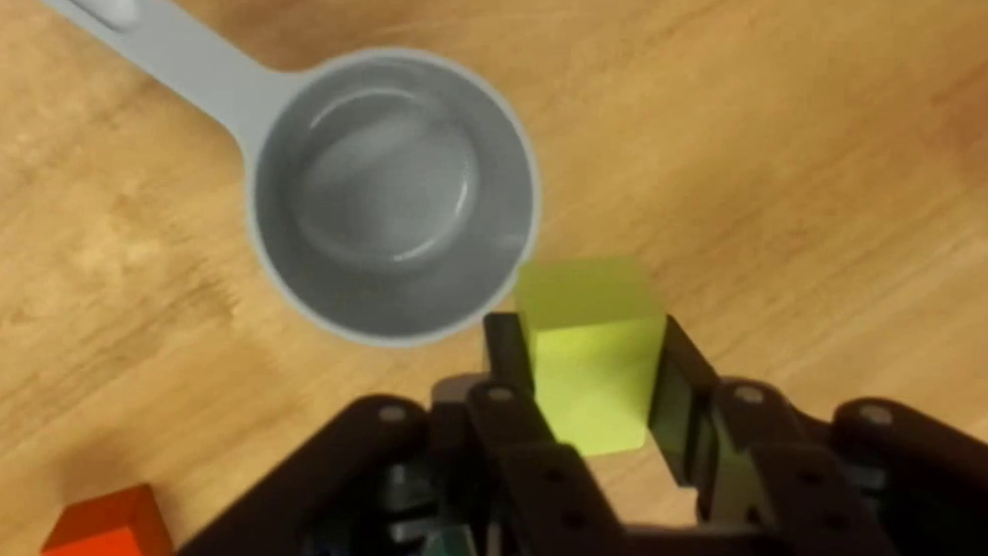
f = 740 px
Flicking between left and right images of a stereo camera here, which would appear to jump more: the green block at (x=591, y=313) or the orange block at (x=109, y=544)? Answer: the green block
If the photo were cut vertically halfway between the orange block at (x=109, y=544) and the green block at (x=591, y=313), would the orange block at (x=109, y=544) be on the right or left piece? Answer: left
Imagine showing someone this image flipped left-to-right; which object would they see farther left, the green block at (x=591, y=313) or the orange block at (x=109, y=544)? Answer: the green block
